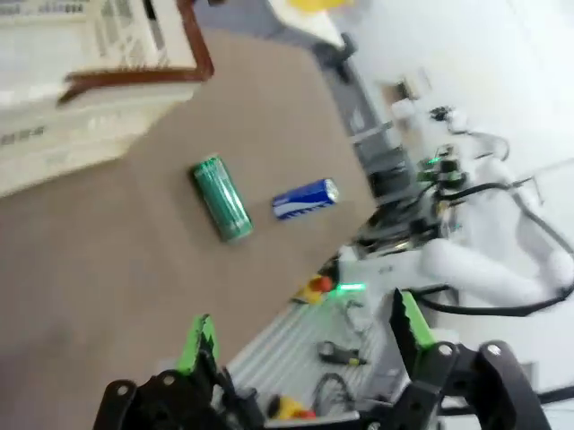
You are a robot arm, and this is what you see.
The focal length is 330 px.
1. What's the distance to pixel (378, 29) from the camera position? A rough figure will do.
371 centimeters
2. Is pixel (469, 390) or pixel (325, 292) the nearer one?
Pixel (469, 390)
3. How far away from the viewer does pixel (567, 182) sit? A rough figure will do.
318 centimeters
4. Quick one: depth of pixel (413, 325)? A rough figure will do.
12 centimeters
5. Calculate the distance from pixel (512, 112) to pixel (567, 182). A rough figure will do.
125 centimeters
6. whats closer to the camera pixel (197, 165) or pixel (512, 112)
Pixel (197, 165)
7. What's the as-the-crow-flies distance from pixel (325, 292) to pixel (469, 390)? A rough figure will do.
73 centimeters
